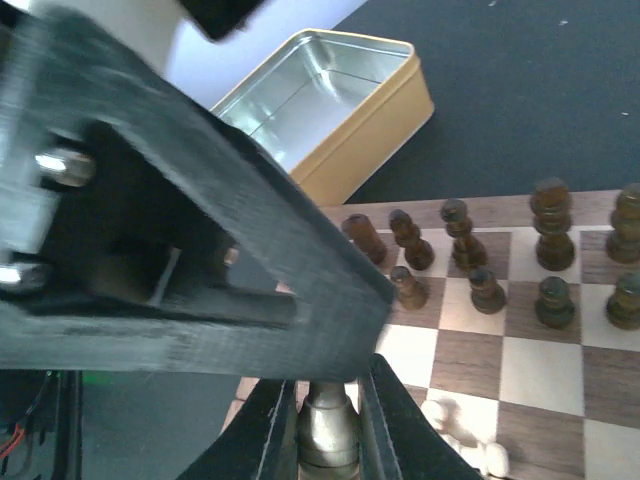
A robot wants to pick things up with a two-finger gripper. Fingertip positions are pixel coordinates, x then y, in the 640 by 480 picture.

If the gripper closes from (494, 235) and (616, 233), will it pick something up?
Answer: Yes

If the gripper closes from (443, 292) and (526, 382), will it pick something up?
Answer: No

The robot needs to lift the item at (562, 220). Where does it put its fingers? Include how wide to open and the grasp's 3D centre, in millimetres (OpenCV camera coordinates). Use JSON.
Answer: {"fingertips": [[524, 191], [588, 282]], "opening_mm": 56, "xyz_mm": [106, -4, 174]}

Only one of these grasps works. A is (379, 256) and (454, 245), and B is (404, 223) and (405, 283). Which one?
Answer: B

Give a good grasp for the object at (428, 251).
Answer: [[393, 248], [439, 246]]

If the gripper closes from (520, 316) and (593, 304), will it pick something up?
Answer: Yes

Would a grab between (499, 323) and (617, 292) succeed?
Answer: No

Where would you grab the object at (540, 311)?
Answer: [[526, 289], [584, 328]]

